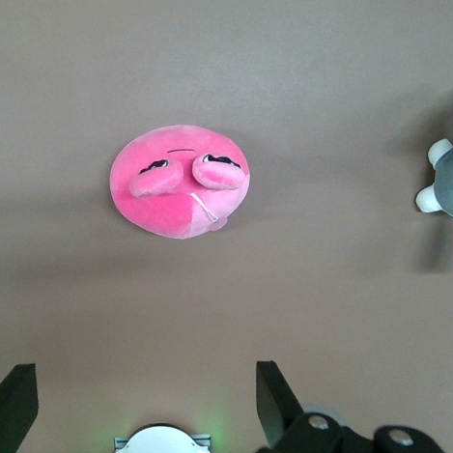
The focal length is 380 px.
The along-axis distance from the fingertips to the pink toy works out to 25.0 cm.
To point right at the pink toy, I need to shift 2.4 cm right and 9.1 cm up.
